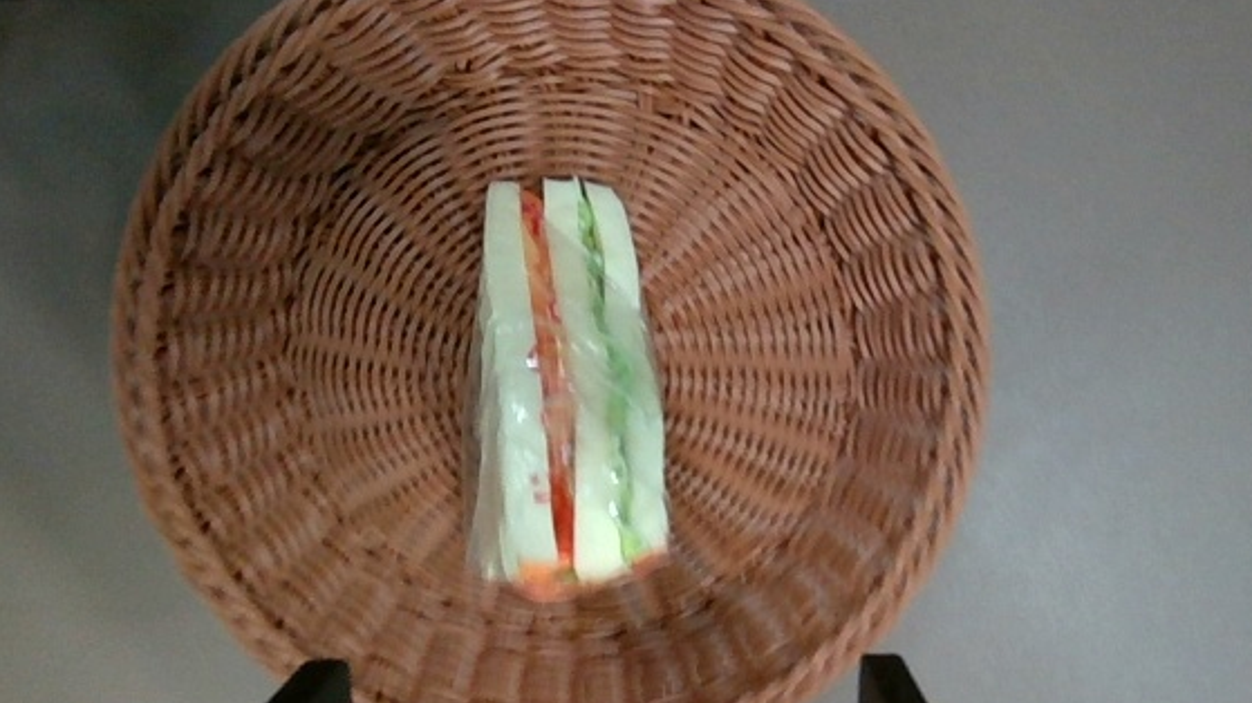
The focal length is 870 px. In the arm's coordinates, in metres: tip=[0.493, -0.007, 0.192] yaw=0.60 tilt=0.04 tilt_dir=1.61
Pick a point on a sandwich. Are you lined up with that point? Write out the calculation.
Sandwich: at (565, 395)
Spot straight below the gripper: (666, 532)
Offset right in the image ~ -0.029 m
Offset up in the image ~ 0.037 m
Image right, in the arm's axes = (cos(yaw), sin(yaw)) = (cos(0.60), sin(0.60)) = (0.825, 0.565)
Image up, in the arm's axes = (-sin(yaw), cos(yaw)) = (-0.565, 0.825)
Move = offset right * image right + offset up * image up = -0.029 * (0.825, 0.565) + 0.037 * (-0.565, 0.825) = (-0.045, 0.014) m
Target = tip + move = (0.493, -0.007) + (-0.045, 0.014) = (0.448, 0.007) m
Distance to move = sqrt((-0.045)**2 + 0.014**2) = 0.047 m
Lined up (within 0.02 m)? 0.047 >= 0.02, so no
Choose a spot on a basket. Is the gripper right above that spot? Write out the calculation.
Basket: at (267, 169)
Spot straight below the gripper: (666, 532)
Offset right in the image ~ -0.138 m
Offset up in the image ~ 0.109 m
Image right, in the arm's axes = (cos(yaw), sin(yaw)) = (cos(0.60), sin(0.60)) = (0.825, 0.565)
Image up, in the arm's axes = (-sin(yaw), cos(yaw)) = (-0.565, 0.825)
Move = offset right * image right + offset up * image up = -0.138 * (0.825, 0.565) + 0.109 * (-0.565, 0.825) = (-0.175, 0.012) m
Target = tip + move = (0.493, -0.007) + (-0.175, 0.012) = (0.318, 0.005) m
Distance to move = sqrt((-0.175)**2 + 0.012**2) = 0.175 m
Lined up (within 0.02 m)? 0.175 >= 0.02, so no
